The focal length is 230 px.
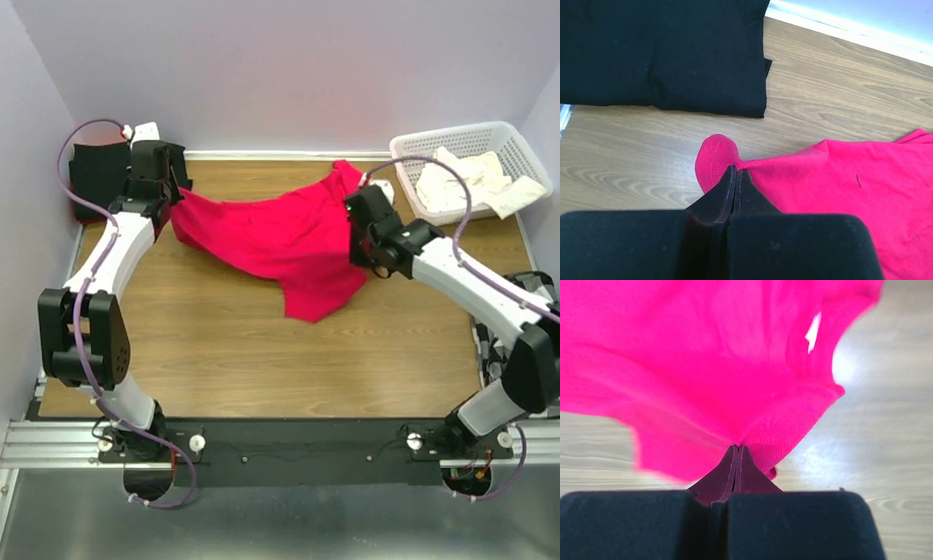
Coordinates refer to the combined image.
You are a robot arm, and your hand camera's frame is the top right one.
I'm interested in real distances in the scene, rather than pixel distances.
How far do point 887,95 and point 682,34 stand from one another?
32.6 centimetres

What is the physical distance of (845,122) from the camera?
0.354 m

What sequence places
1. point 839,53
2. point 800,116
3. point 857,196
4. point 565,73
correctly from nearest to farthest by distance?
point 565,73, point 857,196, point 800,116, point 839,53

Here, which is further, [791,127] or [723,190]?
[791,127]

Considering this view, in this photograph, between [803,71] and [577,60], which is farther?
[803,71]

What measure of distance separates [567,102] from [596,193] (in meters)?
0.124

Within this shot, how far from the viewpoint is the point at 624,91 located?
0.281 metres

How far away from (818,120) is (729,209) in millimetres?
300

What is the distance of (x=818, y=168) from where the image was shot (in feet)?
1.000

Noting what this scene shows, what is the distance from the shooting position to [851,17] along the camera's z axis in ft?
1.250

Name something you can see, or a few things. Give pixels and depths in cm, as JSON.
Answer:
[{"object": "folded black t-shirt", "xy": [665, 52], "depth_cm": 29.0}]

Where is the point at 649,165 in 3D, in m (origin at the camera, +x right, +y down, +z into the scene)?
(-0.138, 0.032, 0.321)

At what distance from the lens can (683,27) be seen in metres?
0.294

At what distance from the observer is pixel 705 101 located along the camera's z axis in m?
0.307

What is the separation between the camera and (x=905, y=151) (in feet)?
1.106

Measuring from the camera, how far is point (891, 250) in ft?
1.015

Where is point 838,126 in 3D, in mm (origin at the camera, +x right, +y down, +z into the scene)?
(140, -26, 353)

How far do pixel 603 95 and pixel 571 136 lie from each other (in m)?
0.096
